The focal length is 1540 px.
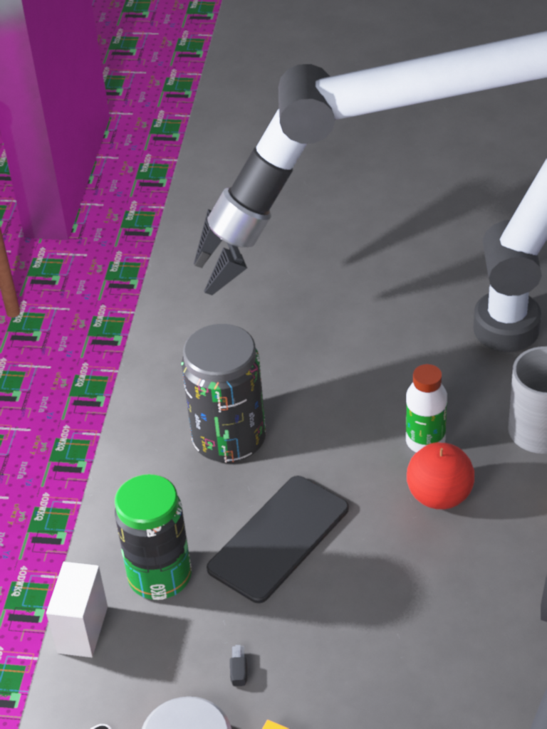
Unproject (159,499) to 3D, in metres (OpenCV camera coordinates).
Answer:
(-0.111, 0.131, 1.496)

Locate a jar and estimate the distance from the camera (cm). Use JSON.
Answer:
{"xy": [152, 537], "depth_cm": 149.2}

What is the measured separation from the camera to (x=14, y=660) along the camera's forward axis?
97.20 inches

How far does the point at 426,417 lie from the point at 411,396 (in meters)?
0.028

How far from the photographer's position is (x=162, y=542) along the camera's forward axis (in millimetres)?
1502

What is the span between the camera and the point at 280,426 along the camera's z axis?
5.676 ft

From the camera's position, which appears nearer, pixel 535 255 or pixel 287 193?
pixel 535 255

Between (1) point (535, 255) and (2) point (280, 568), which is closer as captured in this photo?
(2) point (280, 568)

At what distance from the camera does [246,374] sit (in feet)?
5.292

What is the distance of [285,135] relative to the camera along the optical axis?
1.646 m

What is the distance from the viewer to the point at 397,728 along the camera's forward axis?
1.451 metres

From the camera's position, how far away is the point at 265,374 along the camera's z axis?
1789mm

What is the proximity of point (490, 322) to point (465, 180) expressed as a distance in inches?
12.13

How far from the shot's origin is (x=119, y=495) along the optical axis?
1.503m

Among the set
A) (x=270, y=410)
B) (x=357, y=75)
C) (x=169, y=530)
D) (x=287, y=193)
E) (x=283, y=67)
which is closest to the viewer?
(x=169, y=530)

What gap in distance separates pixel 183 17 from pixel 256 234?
7.155 ft

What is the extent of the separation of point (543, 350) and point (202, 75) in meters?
0.790

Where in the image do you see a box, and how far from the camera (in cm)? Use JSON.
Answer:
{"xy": [77, 609], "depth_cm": 148.3}

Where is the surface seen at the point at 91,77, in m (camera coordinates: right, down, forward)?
(-0.391, -0.615, 3.299)
